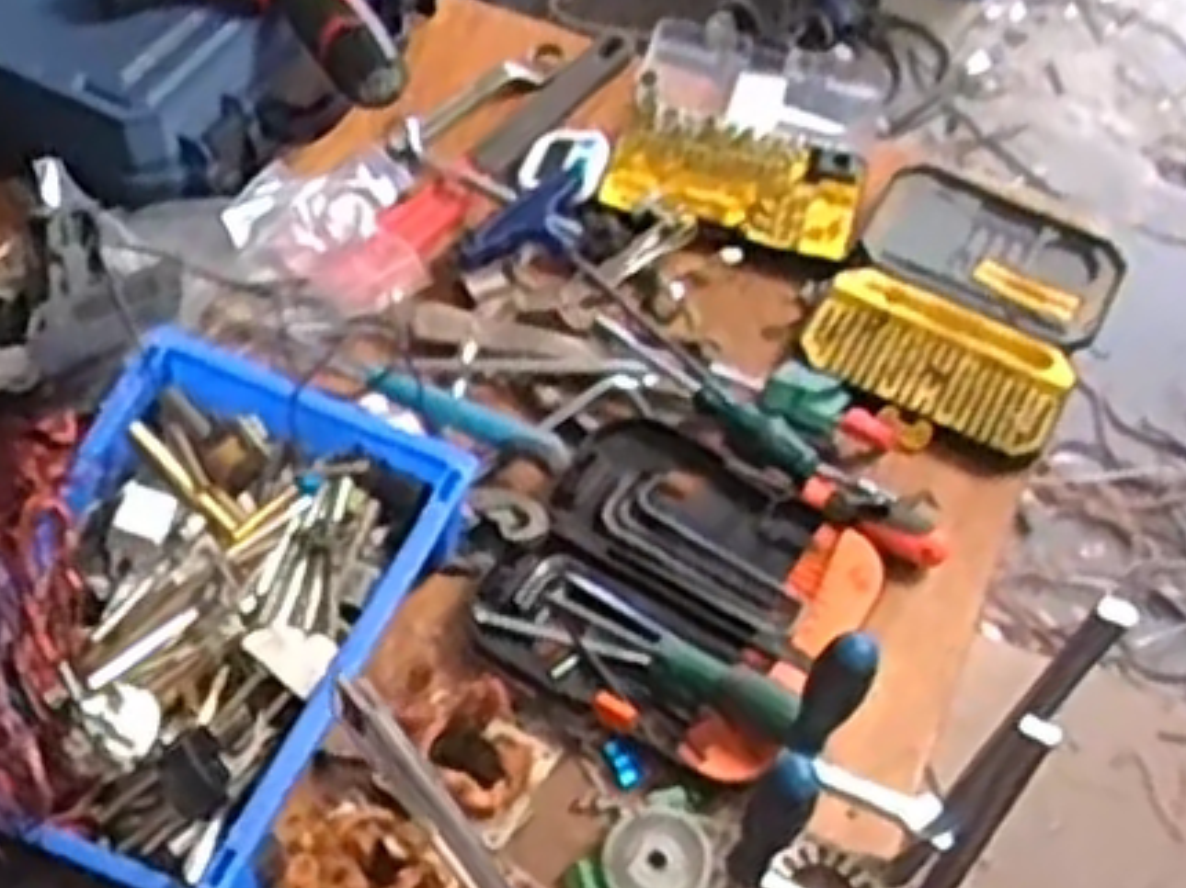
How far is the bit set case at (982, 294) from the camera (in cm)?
115.8
